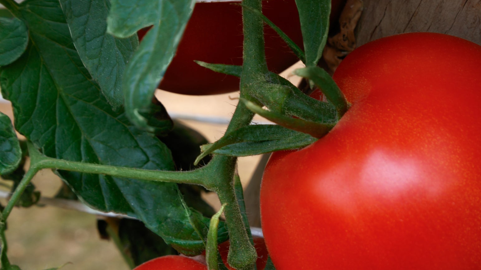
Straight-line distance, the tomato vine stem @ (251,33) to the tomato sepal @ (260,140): 2.6 cm.
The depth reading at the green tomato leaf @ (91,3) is 24.0 cm.
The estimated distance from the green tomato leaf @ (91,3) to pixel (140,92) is 5.5 cm.
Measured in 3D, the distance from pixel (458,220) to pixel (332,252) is 2.8 cm.
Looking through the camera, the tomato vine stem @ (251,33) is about 23.0 cm away.
